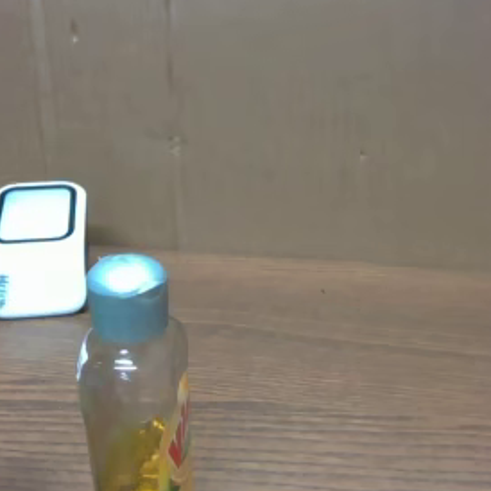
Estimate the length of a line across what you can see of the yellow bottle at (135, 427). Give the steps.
True size ≈ 4.2 cm
Opposite edges: (86, 430), (188, 424)
Apparent size = √((188 - 86)² + (430 - 424)²) = 102 px
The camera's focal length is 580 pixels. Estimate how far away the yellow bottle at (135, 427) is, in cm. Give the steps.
Depth = focal length · true size / apparent size = 580 · 4.2 / 102 = 23.9 cm
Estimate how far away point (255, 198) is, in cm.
61.8
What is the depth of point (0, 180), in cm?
66.2
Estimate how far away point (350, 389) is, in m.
0.424
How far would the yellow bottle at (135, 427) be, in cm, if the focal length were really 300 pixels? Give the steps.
Depth = focal length · true size / apparent size = 300 · 4.2 / 102 = 12.4 cm
